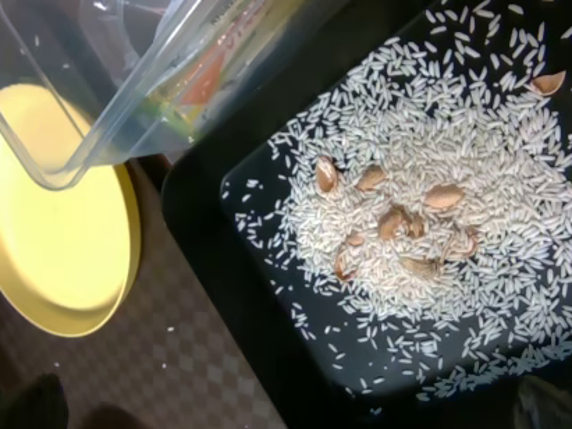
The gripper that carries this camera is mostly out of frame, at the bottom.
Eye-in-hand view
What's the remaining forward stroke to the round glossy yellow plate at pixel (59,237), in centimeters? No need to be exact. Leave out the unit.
25
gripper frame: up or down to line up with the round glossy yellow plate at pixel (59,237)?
down
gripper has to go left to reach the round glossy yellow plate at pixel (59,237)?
Yep.
